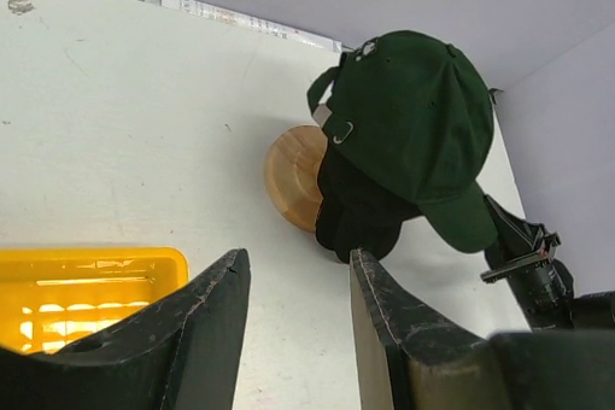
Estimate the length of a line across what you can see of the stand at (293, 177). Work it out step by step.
True span ≈ 13.7 cm
Edges: (289, 222), (298, 125)
Apparent span = sqrt((298 - 289)^2 + (222 - 125)^2) = 97 px
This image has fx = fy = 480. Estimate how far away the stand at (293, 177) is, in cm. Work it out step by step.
Distance from the camera = focal length * true span / apparent span = 480 * 13.7 / 97 = 67.8 cm
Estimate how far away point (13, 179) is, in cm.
47.0
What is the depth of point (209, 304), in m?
0.097
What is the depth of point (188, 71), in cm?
62.0
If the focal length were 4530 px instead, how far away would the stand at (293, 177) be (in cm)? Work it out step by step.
Distance from the camera = focal length * true span / apparent span = 4530 * 13.7 / 97 = 639.8 cm
